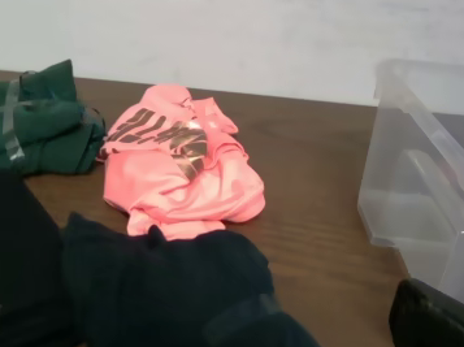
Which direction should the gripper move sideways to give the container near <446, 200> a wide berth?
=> Left
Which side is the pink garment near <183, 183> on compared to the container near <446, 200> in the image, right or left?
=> Left
